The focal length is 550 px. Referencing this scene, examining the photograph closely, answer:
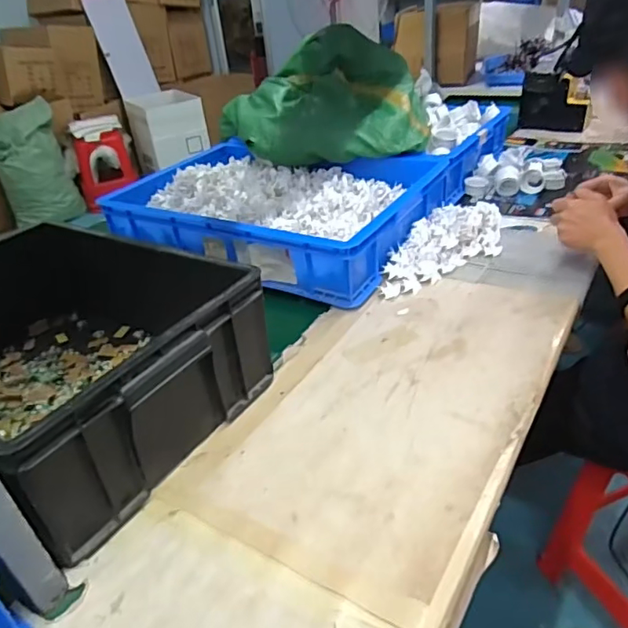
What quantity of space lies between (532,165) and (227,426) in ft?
3.176

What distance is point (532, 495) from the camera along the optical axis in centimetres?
122.7

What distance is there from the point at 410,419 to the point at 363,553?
0.190 meters

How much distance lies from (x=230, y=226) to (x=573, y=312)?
1.871 ft

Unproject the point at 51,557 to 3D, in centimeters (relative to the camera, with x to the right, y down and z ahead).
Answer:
(-23.6, 21.9, 49.1)

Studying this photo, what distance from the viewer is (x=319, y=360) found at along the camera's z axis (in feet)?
2.551

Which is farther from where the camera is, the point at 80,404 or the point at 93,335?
the point at 93,335

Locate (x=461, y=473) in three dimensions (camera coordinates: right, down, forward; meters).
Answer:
(0.158, 0.171, 0.583)

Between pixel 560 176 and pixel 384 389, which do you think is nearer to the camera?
pixel 384 389

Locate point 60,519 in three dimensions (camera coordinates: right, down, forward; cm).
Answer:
(-24.0, 19.4, 51.6)

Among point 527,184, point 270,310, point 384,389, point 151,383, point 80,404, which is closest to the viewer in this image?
point 80,404

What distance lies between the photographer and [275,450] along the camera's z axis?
0.635m

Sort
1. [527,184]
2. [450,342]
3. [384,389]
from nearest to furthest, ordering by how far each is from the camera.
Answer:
[384,389] < [450,342] < [527,184]

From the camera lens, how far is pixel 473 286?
3.031 ft

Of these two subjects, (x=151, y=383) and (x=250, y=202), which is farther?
(x=250, y=202)

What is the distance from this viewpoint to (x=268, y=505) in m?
0.573

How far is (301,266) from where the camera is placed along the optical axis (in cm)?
89.4

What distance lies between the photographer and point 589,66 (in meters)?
0.772

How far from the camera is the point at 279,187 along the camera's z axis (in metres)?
1.162

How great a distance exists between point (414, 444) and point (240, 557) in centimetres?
23.0

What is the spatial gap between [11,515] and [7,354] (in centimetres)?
47.5

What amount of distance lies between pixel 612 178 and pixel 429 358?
1.591 ft

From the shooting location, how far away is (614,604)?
1050mm
